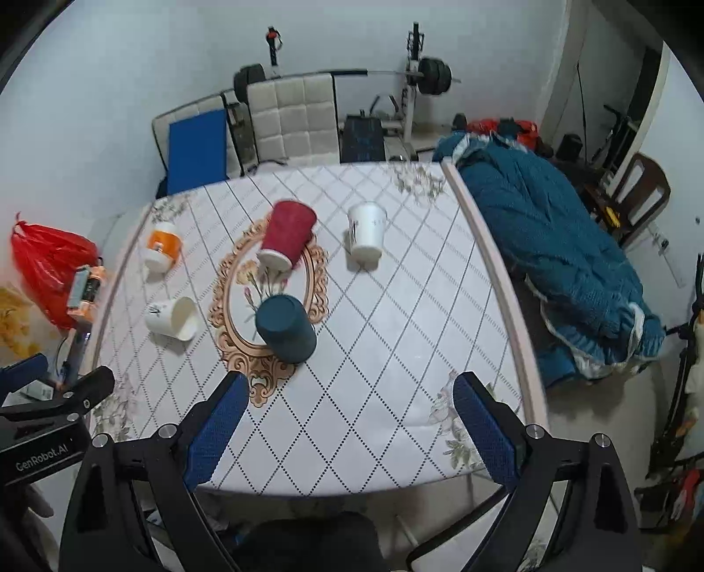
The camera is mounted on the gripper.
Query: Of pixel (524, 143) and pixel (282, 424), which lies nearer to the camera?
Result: Of pixel (524, 143) and pixel (282, 424), the lower depth value goes to pixel (282, 424).
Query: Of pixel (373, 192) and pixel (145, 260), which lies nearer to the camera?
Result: Of pixel (373, 192) and pixel (145, 260), the lower depth value goes to pixel (145, 260).
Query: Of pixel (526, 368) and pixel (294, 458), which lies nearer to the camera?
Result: Of pixel (526, 368) and pixel (294, 458), the lower depth value goes to pixel (294, 458).
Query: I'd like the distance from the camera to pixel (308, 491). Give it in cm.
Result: Pixel (308, 491) has a depth from the camera of 29.1cm.
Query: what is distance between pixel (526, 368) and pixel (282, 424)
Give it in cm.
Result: Pixel (526, 368) and pixel (282, 424) are 38.6cm apart.
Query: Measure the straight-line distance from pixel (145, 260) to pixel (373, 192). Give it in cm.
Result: Straight-line distance, pixel (145, 260) to pixel (373, 192): 49.6cm.
